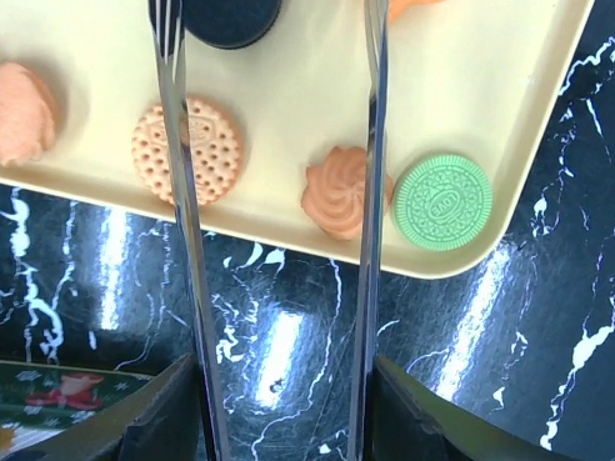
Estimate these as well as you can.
(1) Does the green cookie appear to the left or to the right of the yellow tray at [284, 115] in the frame?
Solution: Right
(2) Is the green cookie too wide to be grasped by fingers that can open only to 2 cm?
Solution: Yes
(3) Vertically in the frame, which direction is the yellow tray at [284, 115] from the green cookie: down or up?
Solution: Up
